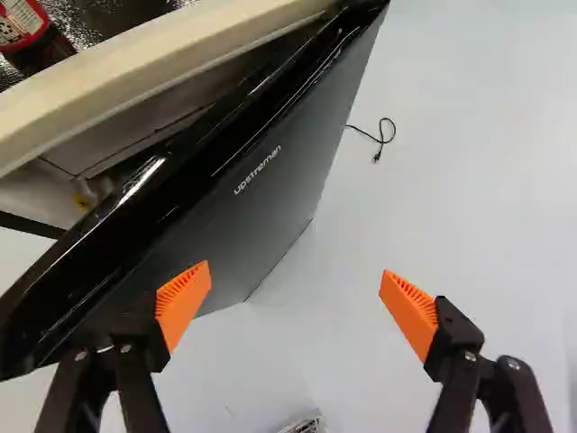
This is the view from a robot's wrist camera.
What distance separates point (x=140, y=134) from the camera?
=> About 29.5 cm.
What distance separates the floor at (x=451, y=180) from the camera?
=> About 108.7 cm.
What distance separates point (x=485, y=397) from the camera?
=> About 10.1 cm.
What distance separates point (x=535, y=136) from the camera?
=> About 118.1 cm.
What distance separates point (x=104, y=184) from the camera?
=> About 35.0 cm.
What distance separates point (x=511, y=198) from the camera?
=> About 107.2 cm.
